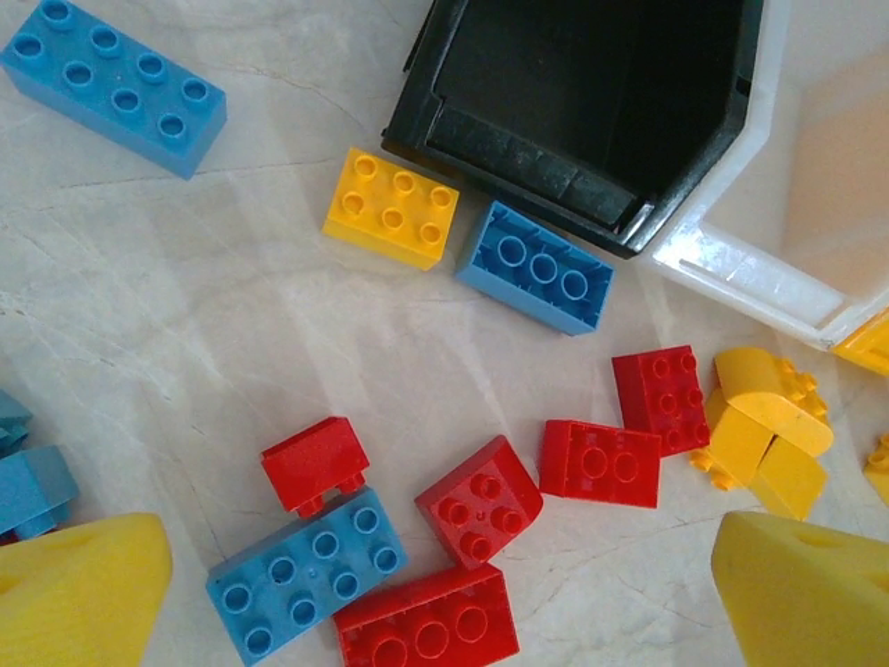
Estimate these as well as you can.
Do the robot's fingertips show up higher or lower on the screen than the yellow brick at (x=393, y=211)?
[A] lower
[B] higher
A
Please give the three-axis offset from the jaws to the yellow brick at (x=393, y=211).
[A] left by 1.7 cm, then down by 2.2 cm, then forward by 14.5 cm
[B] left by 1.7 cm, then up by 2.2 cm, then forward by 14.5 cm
B
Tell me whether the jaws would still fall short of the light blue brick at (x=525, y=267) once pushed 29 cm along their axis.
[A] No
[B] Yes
A
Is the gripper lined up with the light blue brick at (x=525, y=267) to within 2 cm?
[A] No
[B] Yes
A
